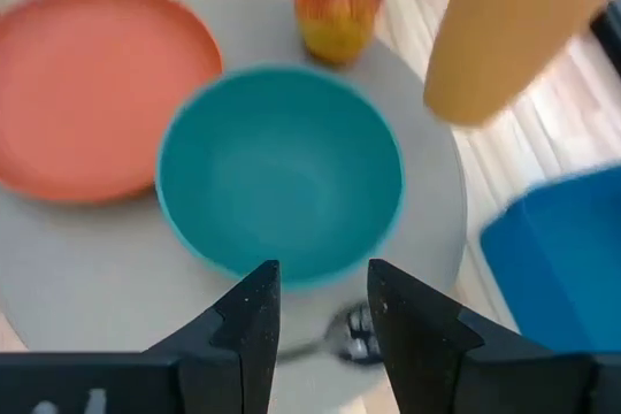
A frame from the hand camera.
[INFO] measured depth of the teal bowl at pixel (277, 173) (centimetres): 28
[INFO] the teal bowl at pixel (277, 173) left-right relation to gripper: left
